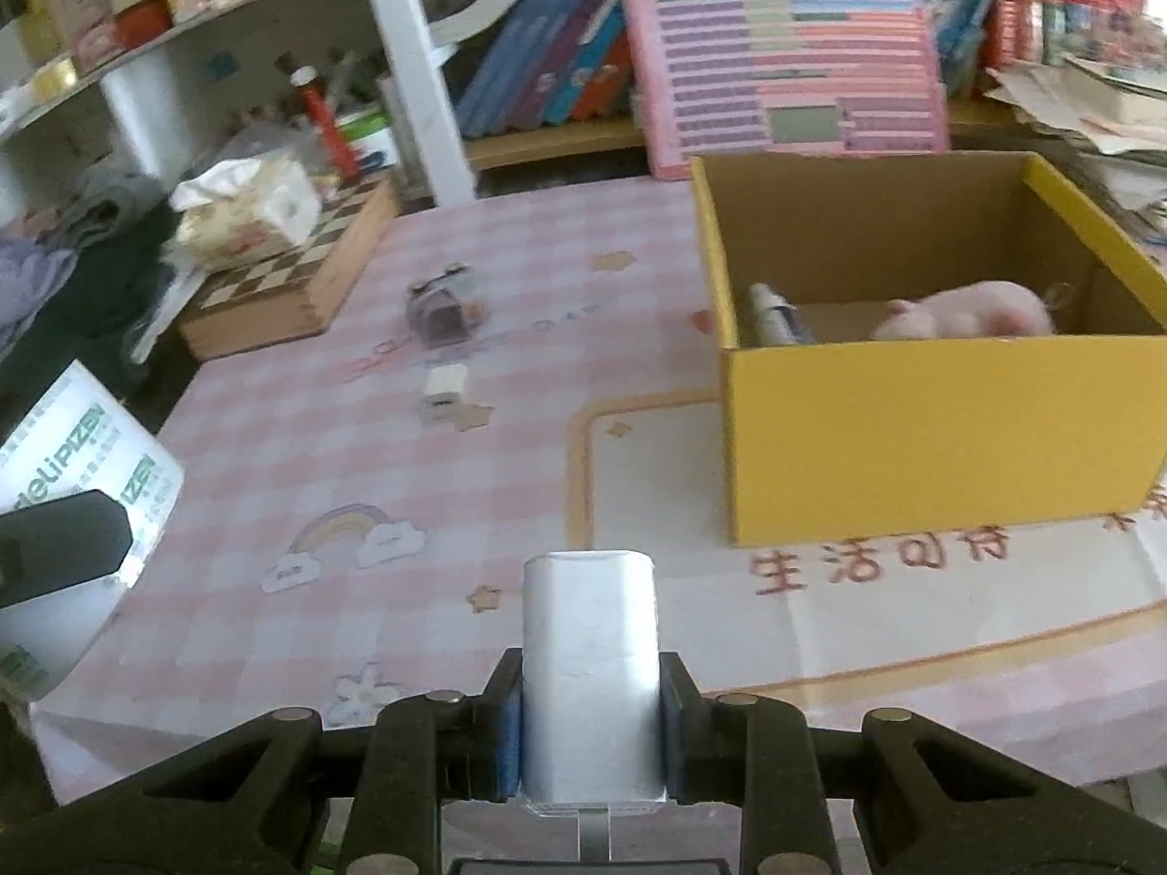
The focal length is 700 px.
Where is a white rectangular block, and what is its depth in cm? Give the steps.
Location: (590, 666)
Edges: (523, 681), (659, 678)
Size in the image = √((659 − 523)² + (681 − 678)²) = 136 px
True size ≈ 2.3 cm
Depth = focal length × true size / size in the image = 700 × 2.3 / 136 = 11.8 cm
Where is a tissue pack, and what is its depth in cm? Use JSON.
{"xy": [250, 210], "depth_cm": 54.5}
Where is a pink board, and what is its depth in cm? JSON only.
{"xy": [790, 74], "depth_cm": 59.2}
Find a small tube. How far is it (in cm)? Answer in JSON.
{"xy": [771, 314], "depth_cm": 40.6}
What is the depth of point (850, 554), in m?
0.33
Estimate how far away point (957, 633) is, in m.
0.28
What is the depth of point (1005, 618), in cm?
28.3
